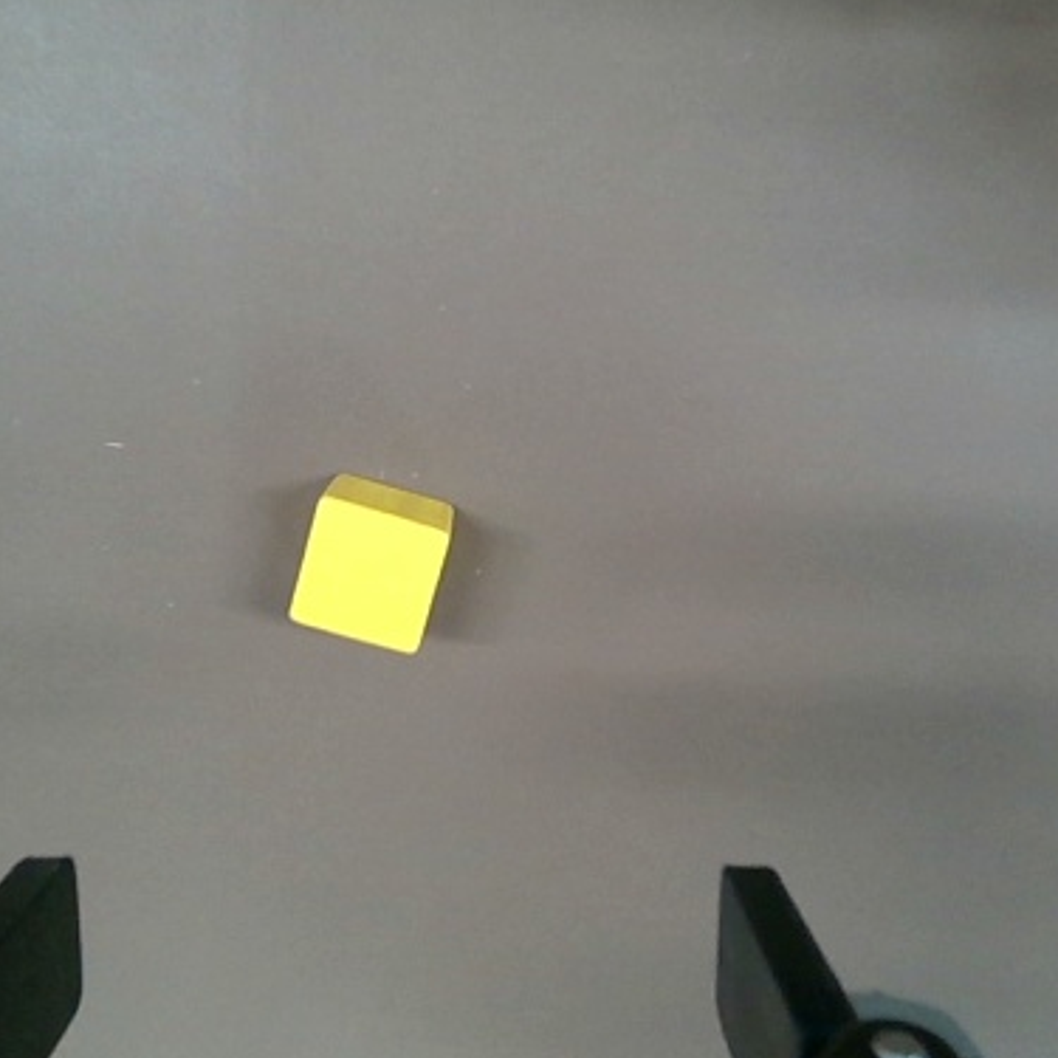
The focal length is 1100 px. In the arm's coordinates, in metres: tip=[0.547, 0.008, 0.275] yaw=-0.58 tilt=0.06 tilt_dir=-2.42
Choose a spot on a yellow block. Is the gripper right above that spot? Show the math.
Yellow block: at (376, 545)
Going straight down, the gripper lands at: (454, 549)
Error right in the picture ≈ -0.028 m
Error up in the picture ≈ 0.002 m
Picture right, in the arm's axes = (cos(yaw), sin(yaw)) = (cos(-0.58), sin(-0.58)) = (0.836, -0.548)
Picture up, in the arm's axes = (-sin(yaw), cos(yaw)) = (0.548, 0.836)
Move = error right × picture right + error up × picture up = -0.028 × (0.836, -0.548) + 0.002 × (0.548, 0.836) = (-0.022, 0.017) m
New position = tip + move = (0.547, 0.008) + (-0.022, 0.017) = (0.525, 0.025) m
Length of the move = √((-0.022)² + 0.017²) = 0.028 m
Lined up (within 0.02 m)? 0.028 ≥ 0.02, so no
